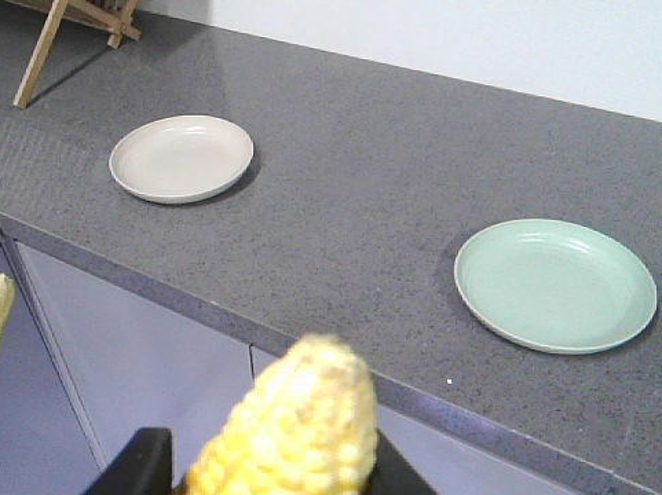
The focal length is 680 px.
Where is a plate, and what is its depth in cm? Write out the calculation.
Location: (553, 285)
Endpoints: (457, 286), (655, 286)
Size in the image = 655 − 457 = 198 px
Real size ≈ 19.2 cm
Distance from the camera = focal length × real size / size in the image = 680 × 19.2 / 198 = 65.9 cm
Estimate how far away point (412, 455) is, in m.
0.73
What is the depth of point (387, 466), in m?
0.10
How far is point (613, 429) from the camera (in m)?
0.61
